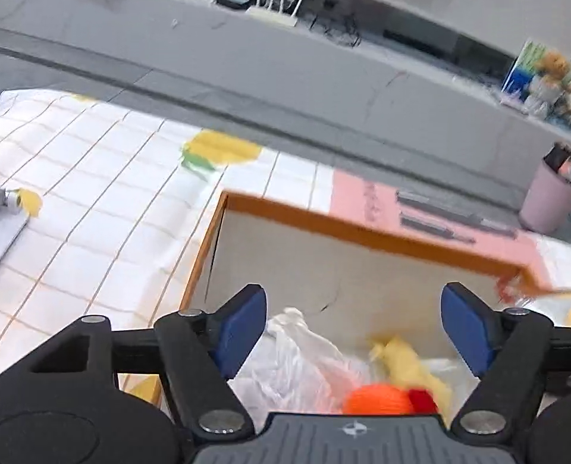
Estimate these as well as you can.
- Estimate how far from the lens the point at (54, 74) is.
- Roughly 134 centimeters from the viewpoint.
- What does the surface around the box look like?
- White with grid lines and colored patches
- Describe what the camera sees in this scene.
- Two dark gripper fingers reach over an open box with a pale inside and a brownish-orange rim. Inside are a crumpled whitish plastic bag, something yellow, and a bright orange-red item. Around the box is a light patterned surface with a grey ledge or wall behind it, and a few blurry things are in the background.
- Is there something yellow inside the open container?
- Yes, there is.
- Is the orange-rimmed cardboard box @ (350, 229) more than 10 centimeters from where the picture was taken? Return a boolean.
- true
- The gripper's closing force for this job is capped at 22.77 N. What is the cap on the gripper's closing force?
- The closing force is capped at 22.77 N.
